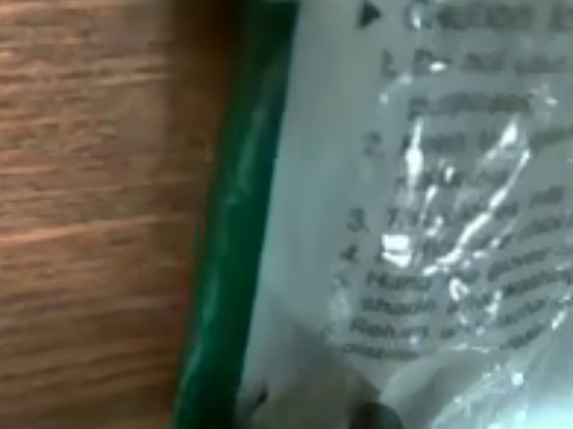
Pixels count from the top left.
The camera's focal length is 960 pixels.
(1) please estimate depth for the point at (57, 139)
(in centimetres) A rough figure will do. Reply in plain English.
Solution: Looks like 8 cm.
(2) What depth would a depth sensor at the camera report for the point at (174, 10), in centimetres? A rough figure will do. Reply in plain English.
Solution: It's about 7 cm away.
(3) Roughly how far is the point at (163, 409) from the point at (207, 110) in the actual scene, in centimetres? A rough figure will do. Reply in plain English.
Solution: My estimate is 3 cm.
(4) please estimate depth for the point at (95, 268)
(in centimetres) A rough figure will do. Reply in plain English.
Solution: About 8 cm.
(5) So how far away from us is the point at (207, 110) in this picture, in centimetres? A rough figure will do. Reply in plain English.
Solution: Maybe 8 cm.
(6) When you look at this picture and think about how far things are from the camera, which would you say is nearer, the point at (163, 409) or the point at (71, 66)? Reply in plain English.
Solution: Pretty sure it's the point at (71, 66).
